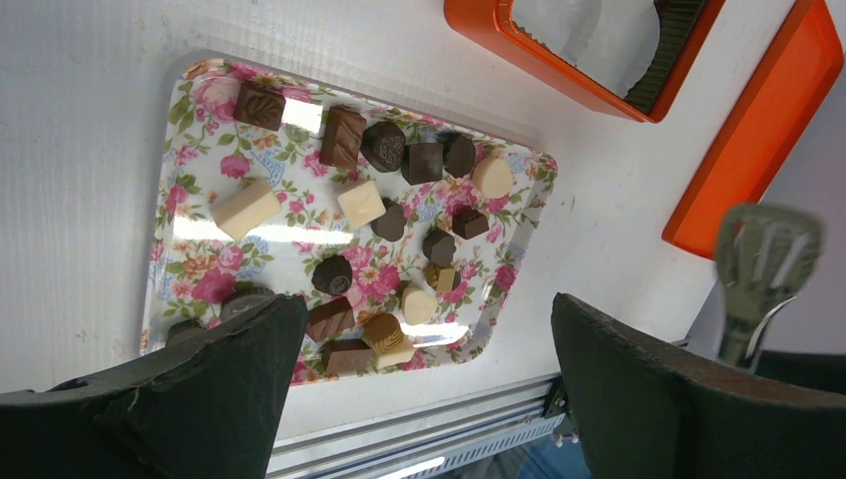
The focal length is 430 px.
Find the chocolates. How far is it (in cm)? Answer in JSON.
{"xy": [384, 145], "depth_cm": 27.8}
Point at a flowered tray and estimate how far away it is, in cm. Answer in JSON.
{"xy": [194, 270], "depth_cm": 26.2}
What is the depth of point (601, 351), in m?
0.10
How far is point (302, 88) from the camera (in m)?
0.24
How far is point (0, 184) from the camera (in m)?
0.20
